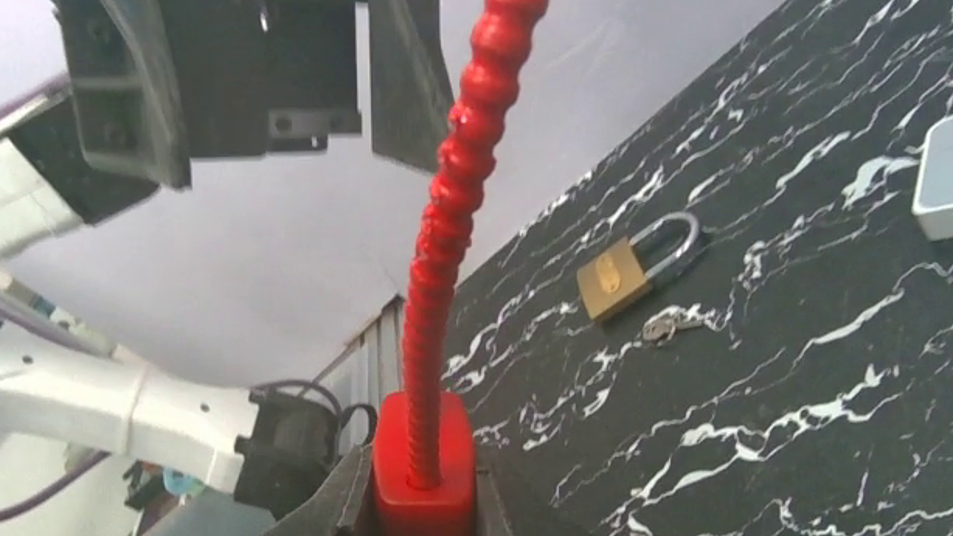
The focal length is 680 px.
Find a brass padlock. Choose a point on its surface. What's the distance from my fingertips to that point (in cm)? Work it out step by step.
Where the fingertips would meet: at (427, 455), depth ≈ 14.9 cm
Brass padlock: at (615, 280), depth ≈ 51.0 cm
Forward = object depth − fingertip depth = 51.0 − 14.9 = 36.1 cm
Right of the fingertips ≈ 13.8 cm
Down from the fingertips ≈ -8.6 cm
Total distance = √(forward² + right² + down²) = √(36.1² + 13.8² + (-8.6)²) = 39.6 cm
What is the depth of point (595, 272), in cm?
53.3
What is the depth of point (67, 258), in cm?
73.7
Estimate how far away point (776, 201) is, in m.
0.456
